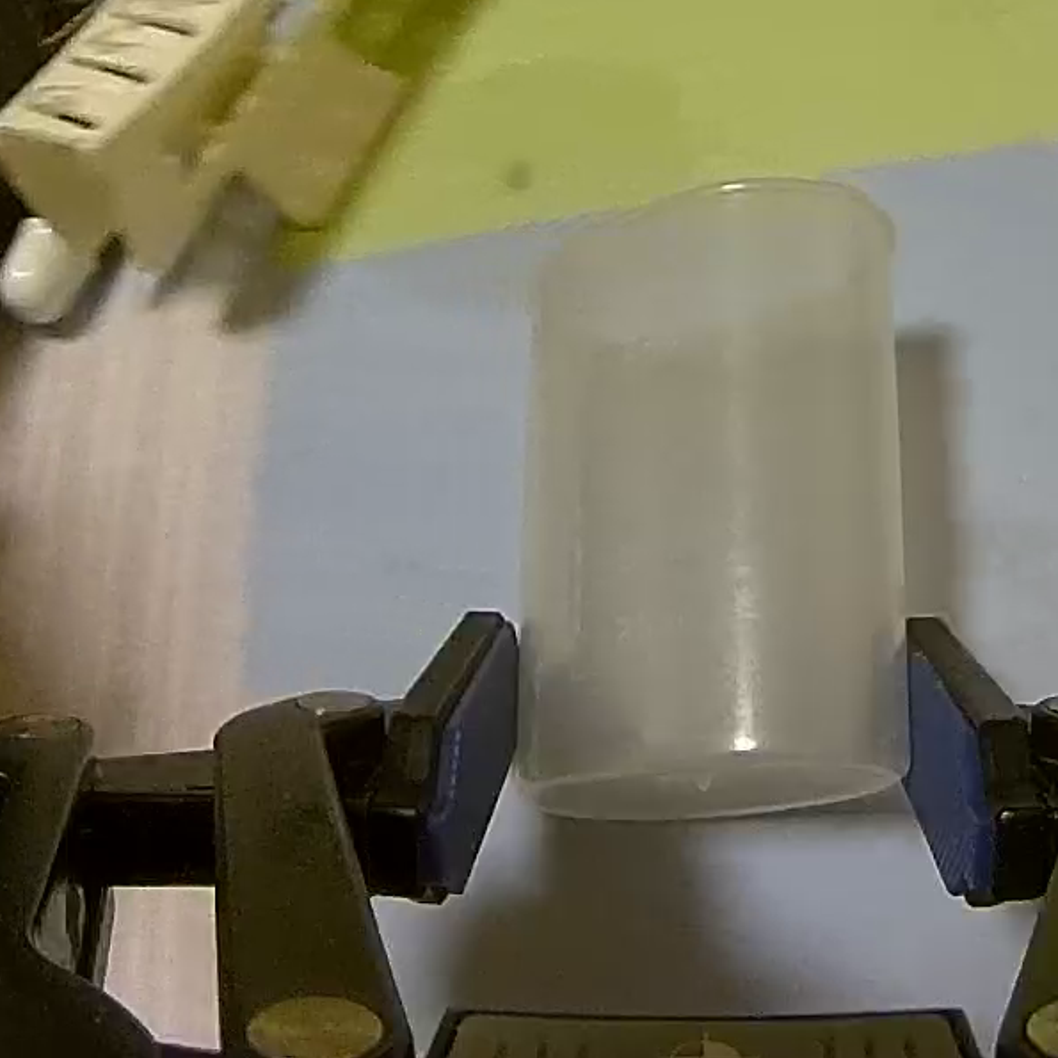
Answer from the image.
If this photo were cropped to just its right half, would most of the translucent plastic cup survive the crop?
Yes
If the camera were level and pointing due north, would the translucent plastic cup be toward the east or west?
East
